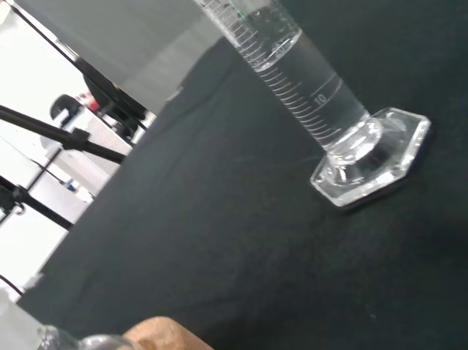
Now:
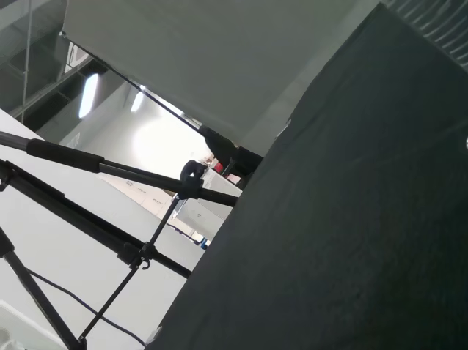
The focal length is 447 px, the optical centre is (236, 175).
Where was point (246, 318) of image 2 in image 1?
[140, 276]
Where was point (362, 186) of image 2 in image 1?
[243, 184]
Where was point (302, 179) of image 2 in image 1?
[194, 160]
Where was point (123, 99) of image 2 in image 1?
out of view
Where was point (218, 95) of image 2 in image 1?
[105, 34]
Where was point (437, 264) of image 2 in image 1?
[285, 257]
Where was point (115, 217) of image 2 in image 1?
out of view
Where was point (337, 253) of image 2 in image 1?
[221, 236]
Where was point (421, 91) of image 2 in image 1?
[294, 116]
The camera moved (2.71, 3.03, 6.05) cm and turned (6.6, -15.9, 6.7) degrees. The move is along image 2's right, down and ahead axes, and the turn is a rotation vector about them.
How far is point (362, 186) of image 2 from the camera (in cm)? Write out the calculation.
In image 1: (243, 184)
Lens distortion: small
Without the rotation = (243, 184) rotated by (-6.6, 15.9, -6.7) degrees = (376, 229)
Disparity in y = 229 - 186 = 43 px
Pixels from centre = 229 - 175 = 54 px
Depth = (focal length · move down - pixels from centre · move ahead) / disparity = (447 · 3.03 - 54 · 6.05) / 43 = (1354.41 - 326.7) / 43 = 1027.71 / 43 = 23.9 cm
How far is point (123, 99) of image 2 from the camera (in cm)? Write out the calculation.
In image 1: out of view, so can't triangulate
Depth by eye ≈ 746.3 cm
